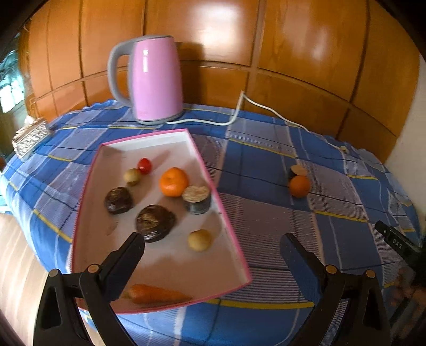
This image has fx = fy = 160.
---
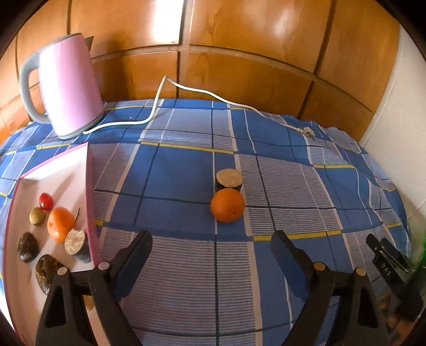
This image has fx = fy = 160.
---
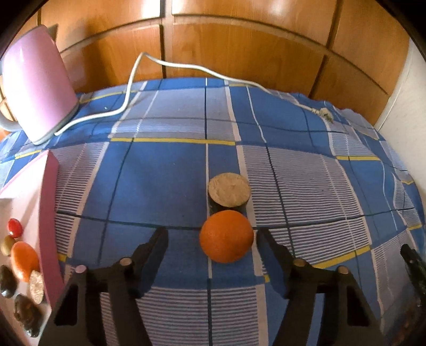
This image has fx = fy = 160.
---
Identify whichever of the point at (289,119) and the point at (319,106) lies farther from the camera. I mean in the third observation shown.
The point at (319,106).

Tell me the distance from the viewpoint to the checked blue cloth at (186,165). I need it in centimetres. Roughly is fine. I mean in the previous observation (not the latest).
25 centimeters.

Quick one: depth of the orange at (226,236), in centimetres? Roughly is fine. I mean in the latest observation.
10 centimeters.

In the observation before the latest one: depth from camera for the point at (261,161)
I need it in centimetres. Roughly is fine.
28 centimeters.

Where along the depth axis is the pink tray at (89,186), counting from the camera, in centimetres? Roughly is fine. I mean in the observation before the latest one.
18 centimeters.

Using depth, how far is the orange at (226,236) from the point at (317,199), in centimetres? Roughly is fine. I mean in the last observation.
13 centimeters.

